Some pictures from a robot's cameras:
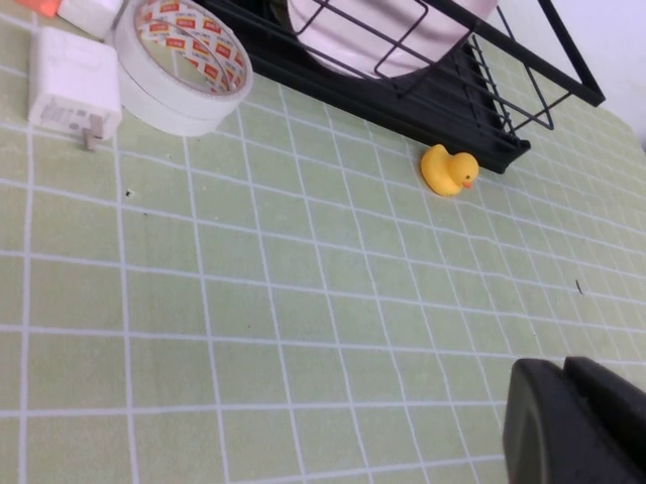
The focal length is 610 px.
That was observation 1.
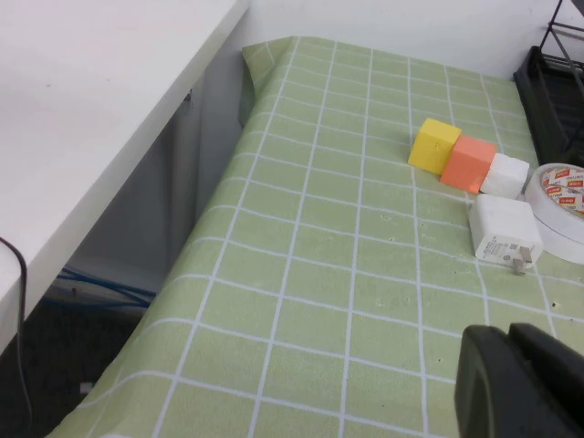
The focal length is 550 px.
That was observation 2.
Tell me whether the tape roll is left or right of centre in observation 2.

right

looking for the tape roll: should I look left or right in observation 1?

left

